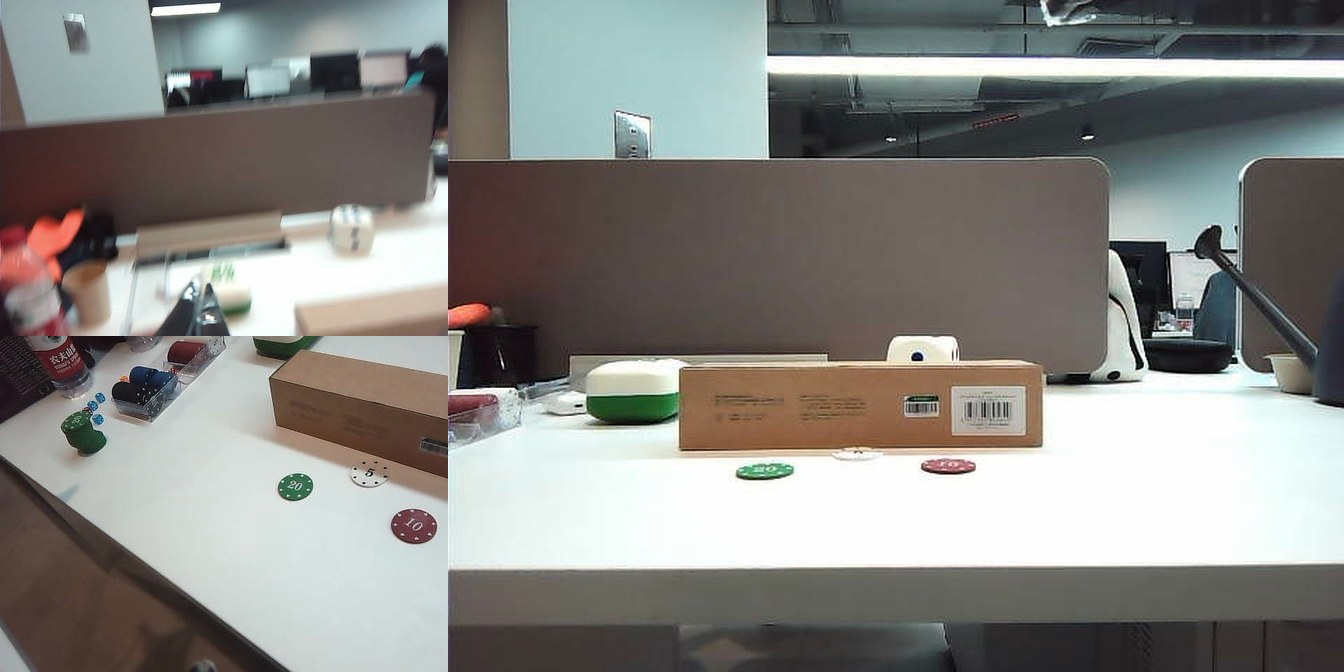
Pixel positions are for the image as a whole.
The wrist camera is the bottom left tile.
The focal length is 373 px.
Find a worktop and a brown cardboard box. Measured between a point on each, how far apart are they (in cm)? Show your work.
Worktop: at (242, 549), depth ≈ 38.0 cm
Brown cardboard box: at (381, 404), depth ≈ 36.4 cm
Gap in the image plane ≈ 19.6 cm
Depth gap = 38.0 - 36.4 = 1.6 cm
Total distance = sqrt(gap in the image plane^2 + depth gap^2) = sqrt(19.6^2 + 1.6^2) = 19.7 cm
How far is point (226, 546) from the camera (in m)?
0.387
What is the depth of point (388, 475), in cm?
39.3
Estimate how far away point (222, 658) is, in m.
1.023
